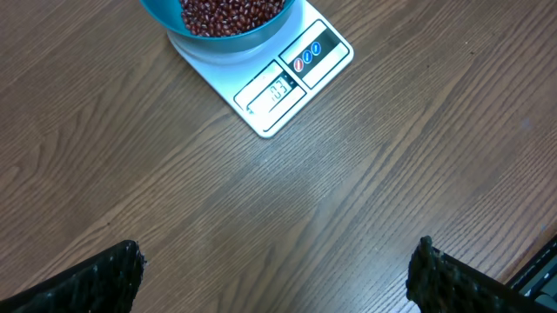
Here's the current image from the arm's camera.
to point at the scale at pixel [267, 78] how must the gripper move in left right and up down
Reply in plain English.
Lining up the fingers on the scale at pixel [267, 78] means moving them 14 mm left and 10 mm up.
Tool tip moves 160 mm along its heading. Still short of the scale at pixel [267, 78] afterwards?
Yep
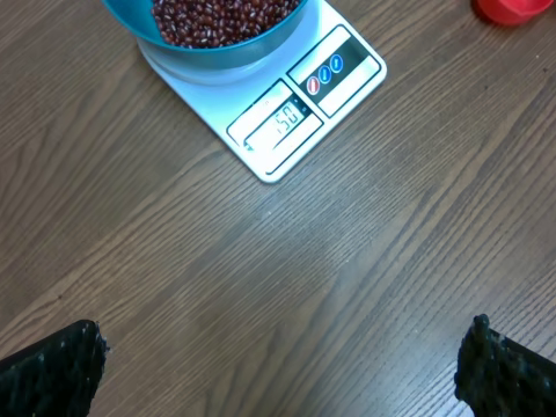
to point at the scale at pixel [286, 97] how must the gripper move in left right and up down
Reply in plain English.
Lining up the fingers on the scale at pixel [286, 97] means moving them 0 mm right and 15 mm up.
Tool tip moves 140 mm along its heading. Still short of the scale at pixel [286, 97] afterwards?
Yep
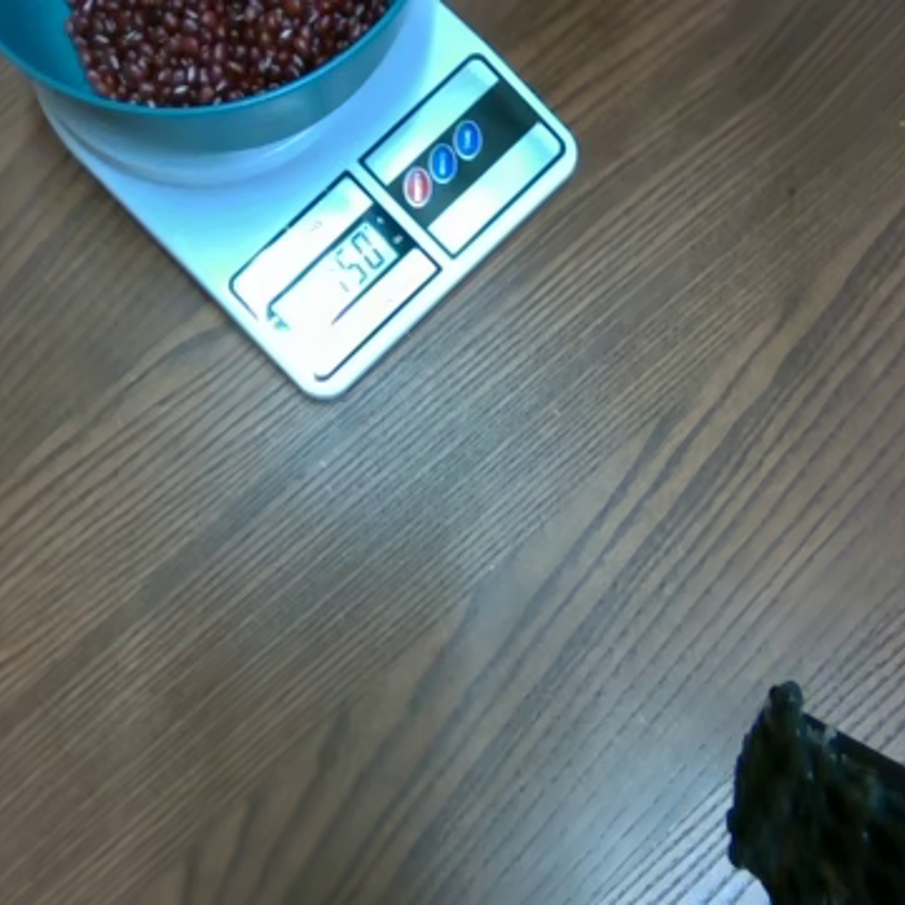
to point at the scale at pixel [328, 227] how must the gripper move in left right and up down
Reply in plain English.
Lining up the fingers on the scale at pixel [328, 227] means moving them 14 mm left and 10 mm up.
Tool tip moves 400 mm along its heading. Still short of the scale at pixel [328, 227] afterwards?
Nope
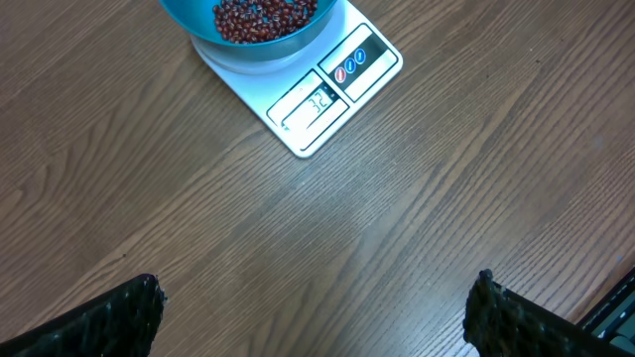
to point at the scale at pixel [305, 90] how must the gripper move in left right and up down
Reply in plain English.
Lining up the fingers on the scale at pixel [305, 90] means moving them 14 mm left and 8 mm up.
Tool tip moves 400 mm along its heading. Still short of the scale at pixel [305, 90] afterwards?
Nope
